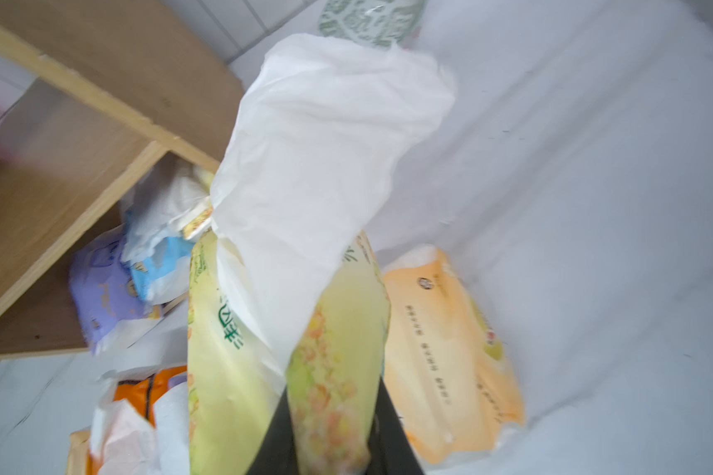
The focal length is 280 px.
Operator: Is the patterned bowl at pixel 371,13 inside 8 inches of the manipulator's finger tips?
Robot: No.
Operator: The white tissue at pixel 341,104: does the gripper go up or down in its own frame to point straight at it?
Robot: up
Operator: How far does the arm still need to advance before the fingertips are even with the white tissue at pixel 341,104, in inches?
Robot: 1.8
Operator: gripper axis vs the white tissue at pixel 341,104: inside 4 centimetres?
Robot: No.
